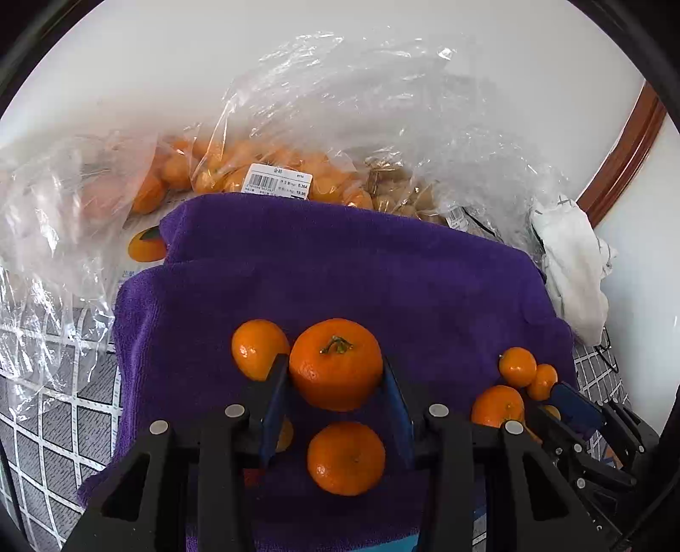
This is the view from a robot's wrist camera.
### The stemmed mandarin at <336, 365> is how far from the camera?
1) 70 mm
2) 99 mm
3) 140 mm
2)

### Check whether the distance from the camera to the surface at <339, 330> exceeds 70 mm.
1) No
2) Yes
2)

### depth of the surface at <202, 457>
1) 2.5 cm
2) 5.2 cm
2)

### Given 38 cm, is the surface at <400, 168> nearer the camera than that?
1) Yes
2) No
1)

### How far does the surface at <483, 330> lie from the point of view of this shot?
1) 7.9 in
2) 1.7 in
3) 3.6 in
1)

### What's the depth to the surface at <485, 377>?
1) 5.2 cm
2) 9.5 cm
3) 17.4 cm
3)

